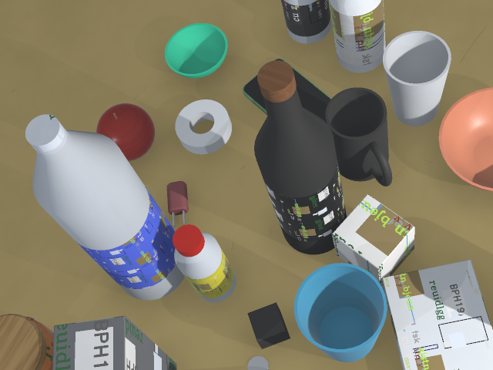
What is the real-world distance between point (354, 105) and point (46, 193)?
37.1 centimetres

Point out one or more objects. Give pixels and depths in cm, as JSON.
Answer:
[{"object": "cup", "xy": [416, 67], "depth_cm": 90.7}]

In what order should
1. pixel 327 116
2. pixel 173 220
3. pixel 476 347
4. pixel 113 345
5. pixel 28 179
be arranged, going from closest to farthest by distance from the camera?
pixel 113 345, pixel 476 347, pixel 327 116, pixel 173 220, pixel 28 179

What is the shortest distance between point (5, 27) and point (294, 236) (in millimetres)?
569

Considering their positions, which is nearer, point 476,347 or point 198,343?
point 476,347

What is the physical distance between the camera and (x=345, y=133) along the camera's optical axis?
92.2 cm

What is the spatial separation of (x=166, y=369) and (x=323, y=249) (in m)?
0.22

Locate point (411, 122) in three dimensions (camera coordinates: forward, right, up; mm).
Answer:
(918, 197, 74)

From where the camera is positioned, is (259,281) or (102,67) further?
(102,67)

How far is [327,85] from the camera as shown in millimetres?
974

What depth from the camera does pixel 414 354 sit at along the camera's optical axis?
0.78 m

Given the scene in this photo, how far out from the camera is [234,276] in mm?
870

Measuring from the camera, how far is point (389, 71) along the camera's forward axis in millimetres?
844

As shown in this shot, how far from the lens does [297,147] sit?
0.69 meters

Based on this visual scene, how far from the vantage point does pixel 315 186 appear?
731 millimetres

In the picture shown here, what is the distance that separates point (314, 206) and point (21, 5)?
24.23 inches

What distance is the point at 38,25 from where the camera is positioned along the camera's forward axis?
1.11 metres

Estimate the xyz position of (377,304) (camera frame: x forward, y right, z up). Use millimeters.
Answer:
(772, 131, -119)
